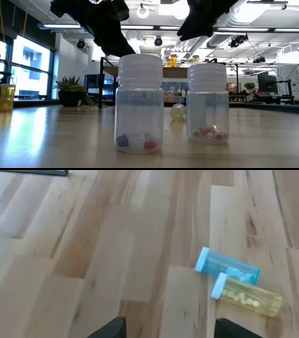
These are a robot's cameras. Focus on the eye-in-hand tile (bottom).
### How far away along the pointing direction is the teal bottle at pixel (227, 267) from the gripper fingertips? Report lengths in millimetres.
around 154 millimetres

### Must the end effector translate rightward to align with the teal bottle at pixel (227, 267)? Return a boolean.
true

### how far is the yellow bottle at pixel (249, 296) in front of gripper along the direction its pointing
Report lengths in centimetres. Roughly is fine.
around 14 centimetres

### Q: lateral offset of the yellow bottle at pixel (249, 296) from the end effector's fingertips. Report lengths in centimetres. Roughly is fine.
9 centimetres right

